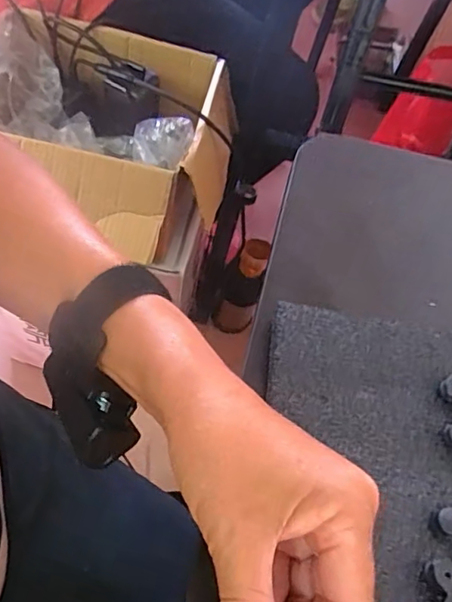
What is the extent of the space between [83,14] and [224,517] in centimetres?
72.0

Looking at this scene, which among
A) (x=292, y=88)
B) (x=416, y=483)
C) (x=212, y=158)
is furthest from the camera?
(x=292, y=88)

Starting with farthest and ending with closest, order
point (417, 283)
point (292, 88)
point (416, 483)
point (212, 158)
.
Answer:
point (292, 88) → point (212, 158) → point (417, 283) → point (416, 483)

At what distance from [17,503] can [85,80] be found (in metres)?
0.553

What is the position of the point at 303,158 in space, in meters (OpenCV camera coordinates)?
(0.049, -0.095, 0.393)

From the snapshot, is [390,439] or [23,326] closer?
[390,439]

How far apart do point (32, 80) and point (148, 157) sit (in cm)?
20.4

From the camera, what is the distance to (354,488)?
20.7 cm

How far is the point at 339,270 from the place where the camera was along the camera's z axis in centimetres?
36.1

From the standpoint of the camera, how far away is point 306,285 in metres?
0.351

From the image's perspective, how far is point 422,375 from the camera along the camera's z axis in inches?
12.11

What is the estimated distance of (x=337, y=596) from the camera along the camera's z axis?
195 mm

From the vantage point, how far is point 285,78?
0.853 m

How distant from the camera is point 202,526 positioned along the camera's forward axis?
0.679 ft

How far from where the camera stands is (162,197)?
0.574 metres

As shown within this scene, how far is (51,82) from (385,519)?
62.6 cm

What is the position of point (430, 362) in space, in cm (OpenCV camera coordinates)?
(10.9, 3.6, 31.2)

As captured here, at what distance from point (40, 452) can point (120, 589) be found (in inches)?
4.70

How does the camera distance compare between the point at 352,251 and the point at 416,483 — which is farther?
the point at 352,251

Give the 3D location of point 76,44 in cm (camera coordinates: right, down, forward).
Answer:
(-18.6, -30.8, 66.7)

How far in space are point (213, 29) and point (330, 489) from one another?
0.750 m

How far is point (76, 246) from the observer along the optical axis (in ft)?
0.858

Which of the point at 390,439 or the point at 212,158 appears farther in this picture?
the point at 212,158
